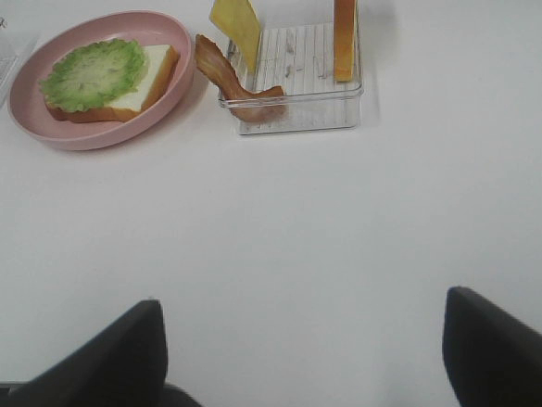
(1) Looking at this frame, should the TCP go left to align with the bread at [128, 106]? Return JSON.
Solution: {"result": true}
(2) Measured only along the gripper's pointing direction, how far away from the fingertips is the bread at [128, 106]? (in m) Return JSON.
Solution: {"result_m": 0.378}
